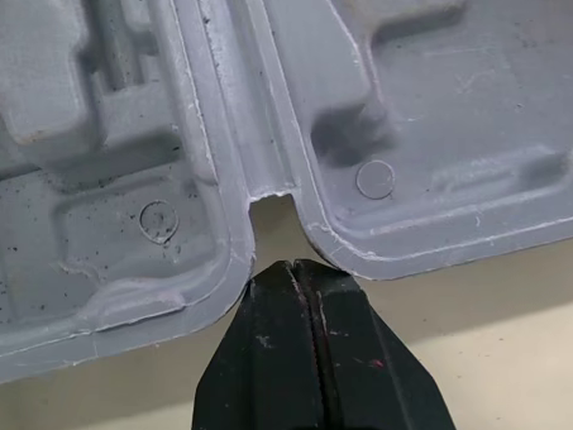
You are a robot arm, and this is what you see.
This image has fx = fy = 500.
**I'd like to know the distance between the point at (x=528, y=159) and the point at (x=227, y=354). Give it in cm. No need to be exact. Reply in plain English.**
Straight-line distance, the point at (x=528, y=159) to the point at (x=227, y=354): 8 cm.

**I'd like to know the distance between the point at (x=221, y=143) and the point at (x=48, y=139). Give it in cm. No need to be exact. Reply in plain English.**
Straight-line distance, the point at (x=221, y=143) to the point at (x=48, y=139): 3 cm.

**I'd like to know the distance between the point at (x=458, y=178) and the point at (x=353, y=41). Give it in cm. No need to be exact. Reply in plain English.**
Straight-line distance, the point at (x=458, y=178) to the point at (x=353, y=41): 4 cm.

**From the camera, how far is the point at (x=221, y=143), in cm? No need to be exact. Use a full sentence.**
The camera sees the point at (x=221, y=143) at a depth of 9 cm.

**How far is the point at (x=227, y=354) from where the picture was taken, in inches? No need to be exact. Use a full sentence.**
Seen from the camera, the point at (x=227, y=354) lies at a depth of 3 in.

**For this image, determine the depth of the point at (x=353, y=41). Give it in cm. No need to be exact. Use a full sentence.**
The point at (x=353, y=41) lies at roughly 10 cm from the camera.

